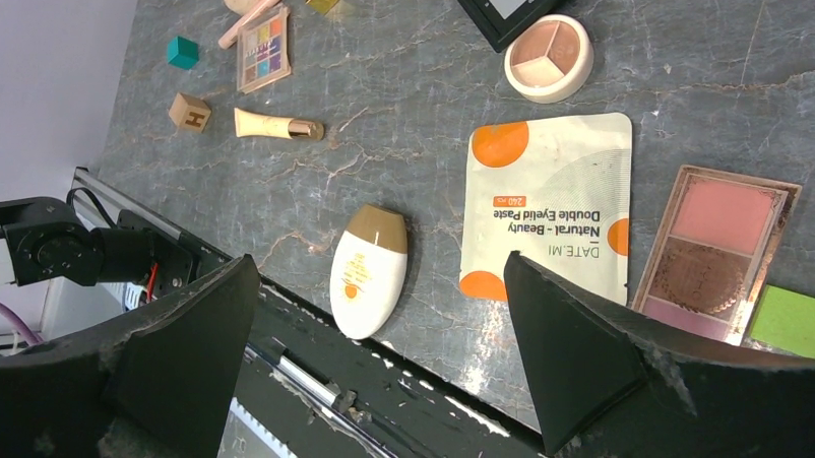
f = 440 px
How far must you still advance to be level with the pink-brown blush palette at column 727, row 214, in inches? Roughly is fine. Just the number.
2
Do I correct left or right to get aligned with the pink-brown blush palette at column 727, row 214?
right
